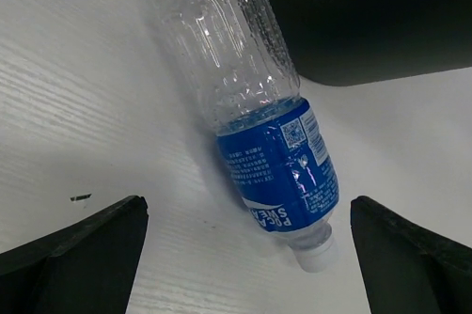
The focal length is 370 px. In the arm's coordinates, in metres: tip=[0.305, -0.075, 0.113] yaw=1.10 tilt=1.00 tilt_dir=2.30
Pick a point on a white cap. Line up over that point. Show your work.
White cap: pixel (315, 259)
Where the gripper would land: (176, 191)
Offset right in the picture ~ 0.084 m
Offset up in the picture ~ -0.047 m
Picture right, in the arm's axes = (cos(yaw), sin(yaw)) = (cos(1.10), sin(1.10)) = (0.454, 0.891)
Picture up, in the arm's axes = (-sin(yaw), cos(yaw)) = (-0.891, 0.454)
Move = offset right * picture right + offset up * picture up = 0.084 * (0.454, 0.891) + (-0.047) * (-0.891, 0.454) = (0.080, 0.054) m
New position = tip + move = (0.305, -0.075) + (0.080, 0.054) = (0.385, -0.021) m
Distance to move = sqrt(0.080**2 + 0.054**2) = 0.097 m
Already lined up (within 0.02 m)? 0.097 >= 0.02, so no
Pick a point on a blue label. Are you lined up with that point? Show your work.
Blue label: pixel (277, 161)
Where the gripper would land: (176, 191)
Offset right in the picture ~ 0.041 m
Offset up in the picture ~ 0.019 m
Picture right, in the arm's axes = (cos(yaw), sin(yaw)) = (cos(1.10), sin(1.10)) = (0.454, 0.891)
Picture up, in the arm's axes = (-sin(yaw), cos(yaw)) = (-0.891, 0.454)
Move = offset right * picture right + offset up * picture up = 0.041 * (0.454, 0.891) + 0.019 * (-0.891, 0.454) = (0.002, 0.045) m
New position = tip + move = (0.305, -0.075) + (0.002, 0.045) = (0.307, -0.030) m
Distance to move = sqrt(0.002**2 + 0.045**2) = 0.045 m
Lined up (within 0.02 m)? 0.045 >= 0.02, so no
